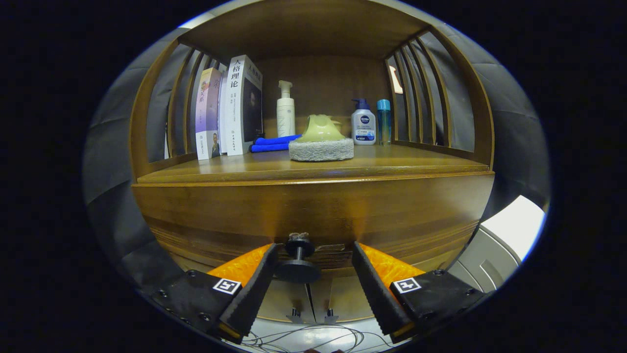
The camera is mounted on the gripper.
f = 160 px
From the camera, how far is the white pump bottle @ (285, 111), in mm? ~329 millimetres
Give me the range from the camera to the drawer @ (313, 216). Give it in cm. ~12.8 centimetres
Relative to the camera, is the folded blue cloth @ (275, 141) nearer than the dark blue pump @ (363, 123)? Yes
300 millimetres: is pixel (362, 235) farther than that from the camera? No
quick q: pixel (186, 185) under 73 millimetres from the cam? No
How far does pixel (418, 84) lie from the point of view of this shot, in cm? ~25.3 centimetres
